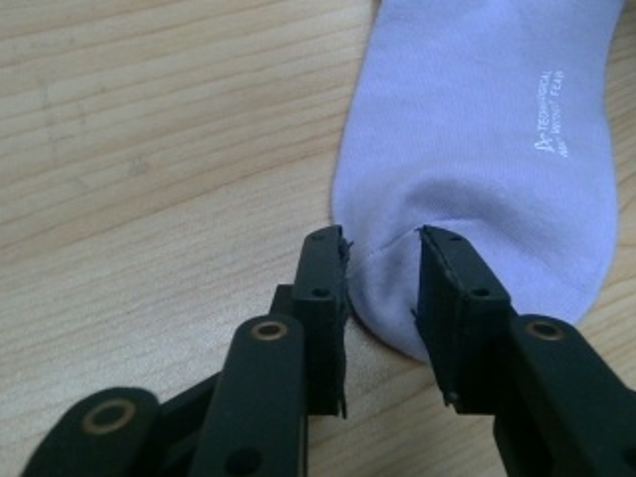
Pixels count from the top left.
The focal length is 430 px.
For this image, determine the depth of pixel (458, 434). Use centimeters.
10.1 centimeters

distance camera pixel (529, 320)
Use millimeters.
69 millimeters

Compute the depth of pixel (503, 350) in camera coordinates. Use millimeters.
69 millimeters

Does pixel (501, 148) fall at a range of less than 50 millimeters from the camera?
Nope

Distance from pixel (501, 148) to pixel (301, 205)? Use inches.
2.2 inches

